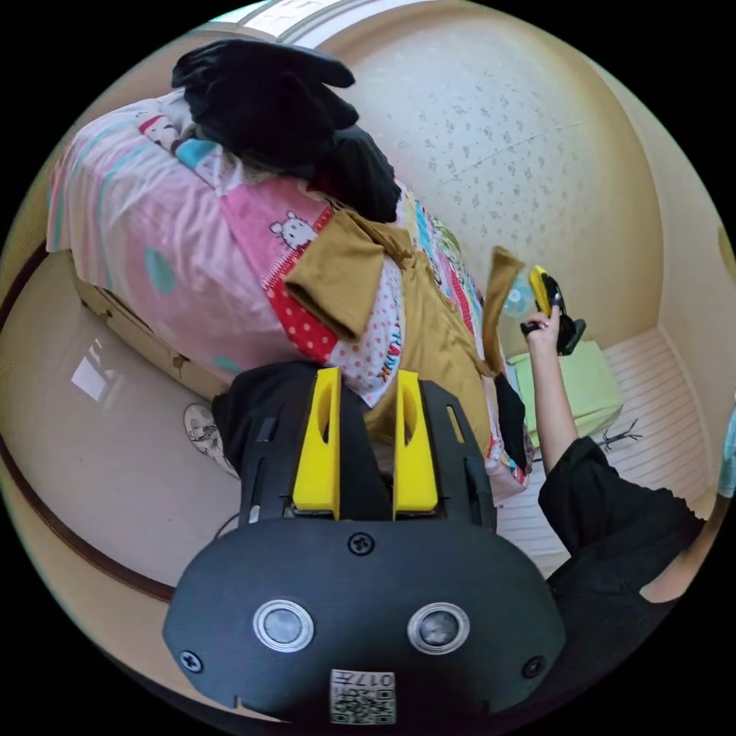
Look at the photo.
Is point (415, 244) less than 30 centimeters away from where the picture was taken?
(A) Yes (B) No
B
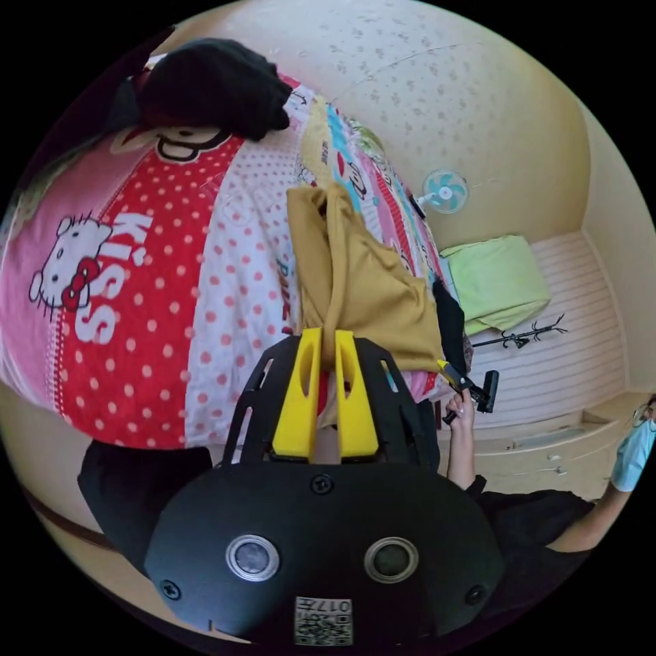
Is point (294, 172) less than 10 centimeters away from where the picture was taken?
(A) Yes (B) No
B
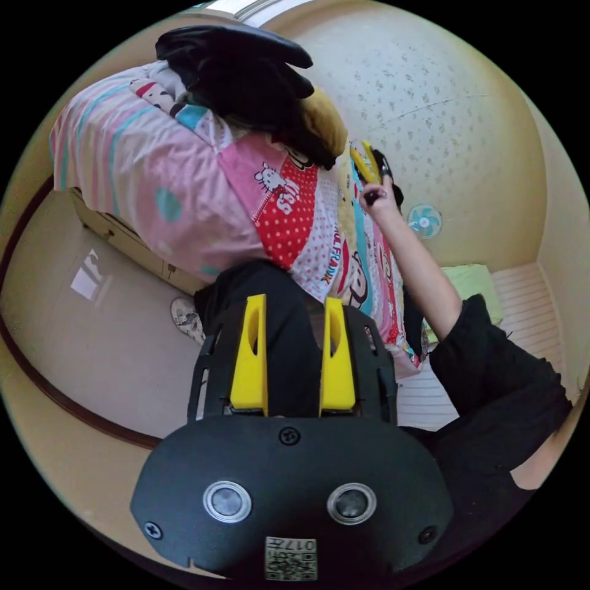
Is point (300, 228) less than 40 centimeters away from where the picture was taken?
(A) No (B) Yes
B
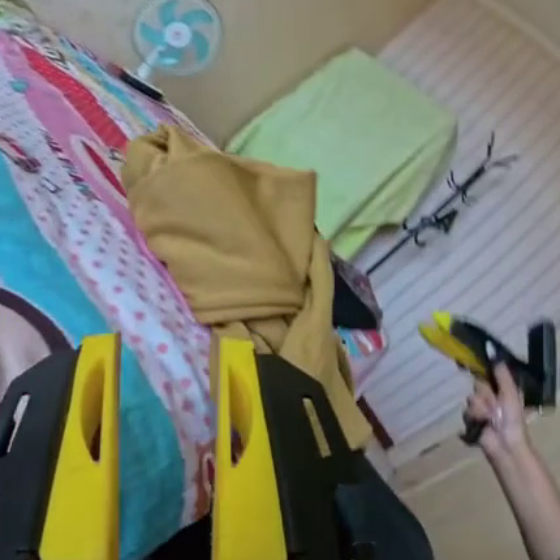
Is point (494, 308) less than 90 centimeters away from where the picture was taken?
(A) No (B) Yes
A
